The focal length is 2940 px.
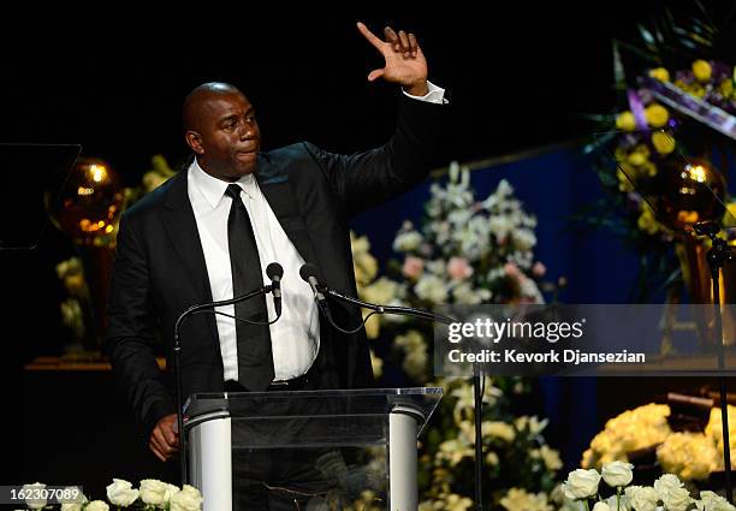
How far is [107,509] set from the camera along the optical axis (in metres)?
4.88

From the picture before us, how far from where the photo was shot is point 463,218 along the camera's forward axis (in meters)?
10.3

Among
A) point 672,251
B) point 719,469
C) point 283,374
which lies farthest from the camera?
point 672,251

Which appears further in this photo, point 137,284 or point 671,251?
point 671,251

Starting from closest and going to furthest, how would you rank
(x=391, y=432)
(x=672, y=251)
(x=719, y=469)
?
(x=391, y=432)
(x=719, y=469)
(x=672, y=251)

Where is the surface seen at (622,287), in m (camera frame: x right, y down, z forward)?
(0.88, 0.11, 10.14)

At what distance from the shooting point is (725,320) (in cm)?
873

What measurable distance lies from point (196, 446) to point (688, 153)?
3542 millimetres

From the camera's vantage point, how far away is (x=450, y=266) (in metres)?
10.1

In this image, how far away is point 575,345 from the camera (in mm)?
9406

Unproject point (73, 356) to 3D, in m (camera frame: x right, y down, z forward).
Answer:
(-0.99, 0.34, 9.94)

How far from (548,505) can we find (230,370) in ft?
10.1

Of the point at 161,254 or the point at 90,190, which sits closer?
the point at 161,254

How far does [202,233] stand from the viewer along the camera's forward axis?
7.26 m

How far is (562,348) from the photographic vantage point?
9.51 metres

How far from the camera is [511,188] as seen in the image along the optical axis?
34.2 ft

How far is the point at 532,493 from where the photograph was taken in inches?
389

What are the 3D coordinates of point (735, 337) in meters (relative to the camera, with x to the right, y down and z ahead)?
(1.09, 0.24, 8.72)

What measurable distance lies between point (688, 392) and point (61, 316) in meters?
2.42

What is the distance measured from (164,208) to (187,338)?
1.36ft

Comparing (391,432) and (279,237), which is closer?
(391,432)

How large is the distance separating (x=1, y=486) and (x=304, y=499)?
411 centimetres

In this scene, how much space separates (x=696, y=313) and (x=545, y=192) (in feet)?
4.85
